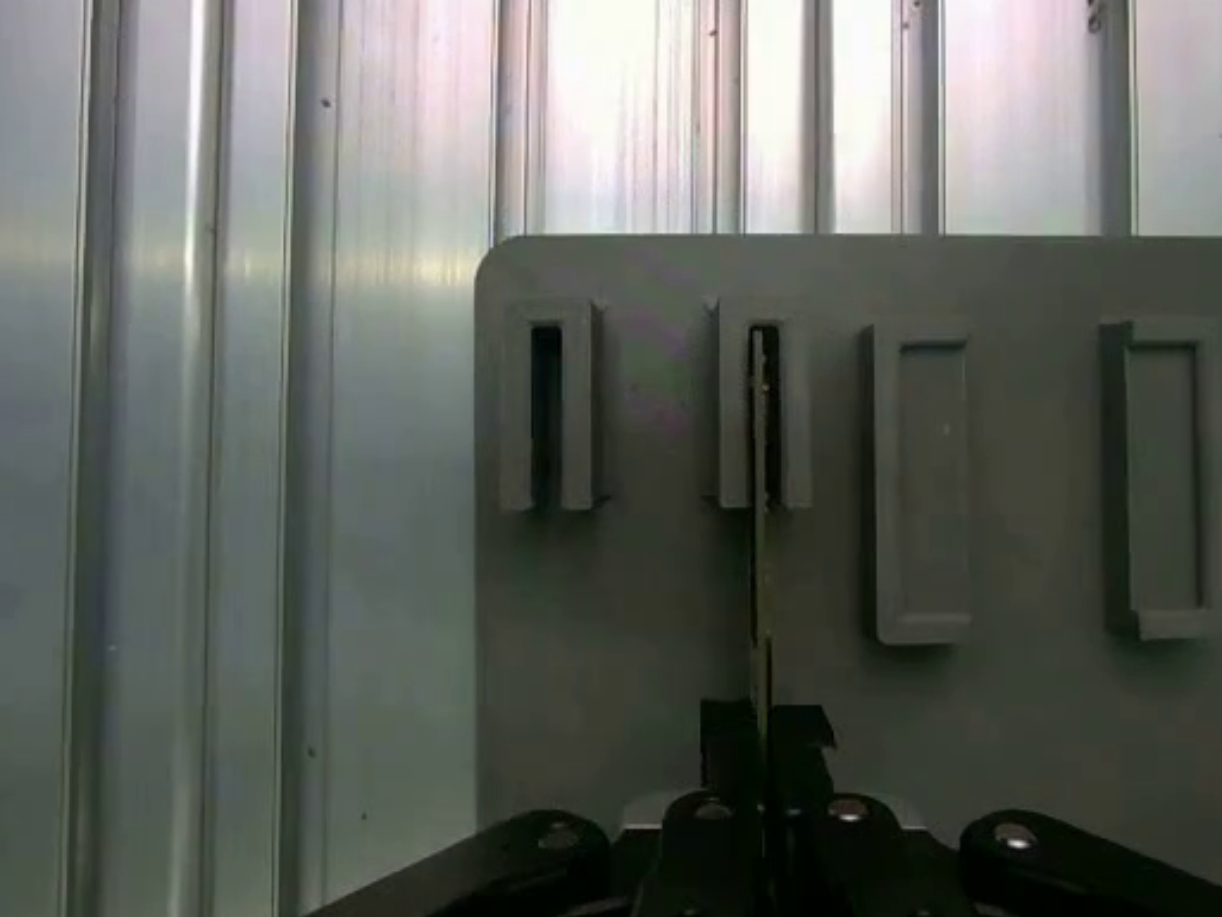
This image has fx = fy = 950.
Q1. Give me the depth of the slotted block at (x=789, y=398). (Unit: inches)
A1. 6.1 inches

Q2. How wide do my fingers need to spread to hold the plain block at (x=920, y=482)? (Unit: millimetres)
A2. 18 millimetres

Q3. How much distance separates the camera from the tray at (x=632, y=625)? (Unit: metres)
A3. 0.177 metres

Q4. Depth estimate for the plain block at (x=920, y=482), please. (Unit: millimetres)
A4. 171 millimetres

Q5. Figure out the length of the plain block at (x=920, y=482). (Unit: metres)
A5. 0.058 metres

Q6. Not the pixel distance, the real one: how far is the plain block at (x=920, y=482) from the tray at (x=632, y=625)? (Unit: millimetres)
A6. 60 millimetres

